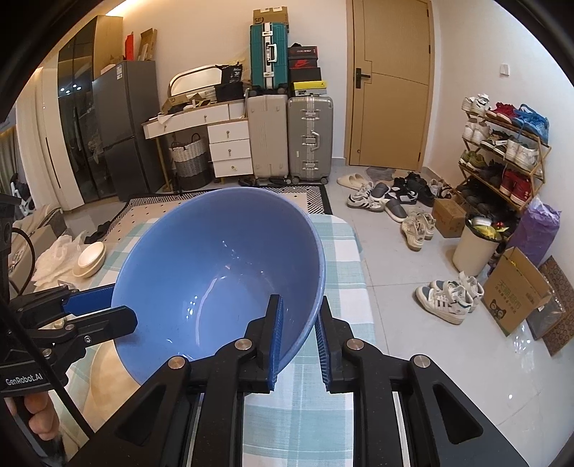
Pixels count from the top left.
**how far is it pixel (412, 220) to the tan door at (391, 83)
Measure in meters.**
1.67 m

**The pale tiled floor at (395, 287) is how far from the camera in meters?**
1.08 m

**What's the distance to pixel (460, 178) from the camera position in meters?**
1.65 m

**Distance of pixel (299, 152) from the lens in meters?**
1.82 m

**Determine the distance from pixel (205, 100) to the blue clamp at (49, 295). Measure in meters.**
No blue clamp in view

